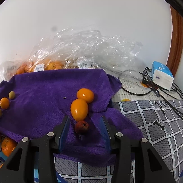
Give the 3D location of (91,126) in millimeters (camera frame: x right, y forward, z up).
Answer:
(1, 140, -60)

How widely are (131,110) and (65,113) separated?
5.39 inches

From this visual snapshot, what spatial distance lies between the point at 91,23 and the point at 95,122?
0.352 m

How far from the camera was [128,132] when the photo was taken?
9.9cm

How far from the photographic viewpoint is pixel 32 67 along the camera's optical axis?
28.9cm

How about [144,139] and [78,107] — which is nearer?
[144,139]

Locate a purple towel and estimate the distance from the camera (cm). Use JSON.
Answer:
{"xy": [43, 87], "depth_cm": 22.4}

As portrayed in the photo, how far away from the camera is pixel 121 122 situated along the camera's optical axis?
0.375 feet

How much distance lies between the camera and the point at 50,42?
273mm

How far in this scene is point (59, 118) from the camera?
15.0cm

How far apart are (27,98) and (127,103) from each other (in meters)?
0.252

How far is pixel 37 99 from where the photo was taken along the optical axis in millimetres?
186

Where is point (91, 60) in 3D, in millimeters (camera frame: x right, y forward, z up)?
(0, 261, 98)

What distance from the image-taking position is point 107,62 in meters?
0.283

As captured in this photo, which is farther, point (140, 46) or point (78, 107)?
point (140, 46)

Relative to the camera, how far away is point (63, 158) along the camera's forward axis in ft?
0.319

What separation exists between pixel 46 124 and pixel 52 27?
37.8 cm

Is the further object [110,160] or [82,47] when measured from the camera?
[82,47]

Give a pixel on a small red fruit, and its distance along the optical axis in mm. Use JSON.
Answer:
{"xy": [82, 127], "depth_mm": 123}

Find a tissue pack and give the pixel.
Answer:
[162,74]
